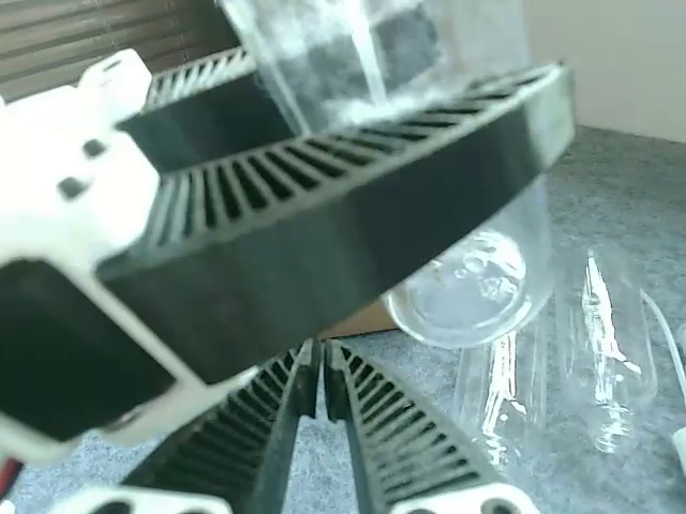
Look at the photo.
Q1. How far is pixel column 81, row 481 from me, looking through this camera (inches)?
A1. 9.7 inches

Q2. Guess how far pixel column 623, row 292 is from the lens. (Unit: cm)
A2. 29.3 centimeters

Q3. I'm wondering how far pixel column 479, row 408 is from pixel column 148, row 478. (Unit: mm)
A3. 200 millimeters

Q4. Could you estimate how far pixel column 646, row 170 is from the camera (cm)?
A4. 38.7 centimeters

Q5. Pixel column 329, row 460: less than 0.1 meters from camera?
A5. No

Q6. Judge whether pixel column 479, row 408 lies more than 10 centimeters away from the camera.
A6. Yes

